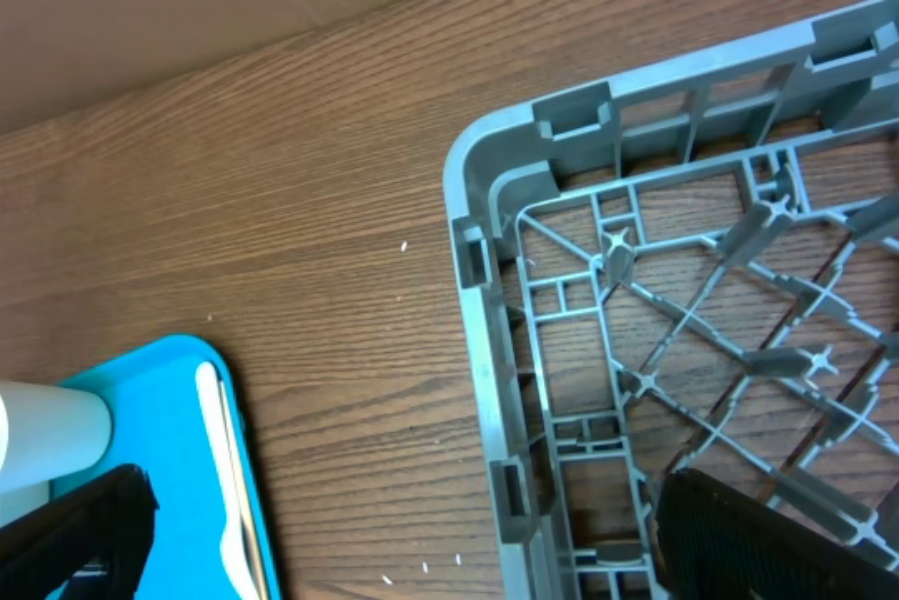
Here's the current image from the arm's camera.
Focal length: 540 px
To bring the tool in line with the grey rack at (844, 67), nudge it right.
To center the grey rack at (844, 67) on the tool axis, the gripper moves 0.157 m to the right and 0.066 m up.
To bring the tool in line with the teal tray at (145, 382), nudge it left.
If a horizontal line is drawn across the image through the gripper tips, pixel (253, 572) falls below it.
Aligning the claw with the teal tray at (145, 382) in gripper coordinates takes 0.192 m to the left and 0.150 m down.
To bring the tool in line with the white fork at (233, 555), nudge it left.
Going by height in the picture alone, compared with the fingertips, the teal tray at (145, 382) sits higher.
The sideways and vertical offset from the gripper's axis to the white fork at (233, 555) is 0.107 m to the left and 0.211 m down.
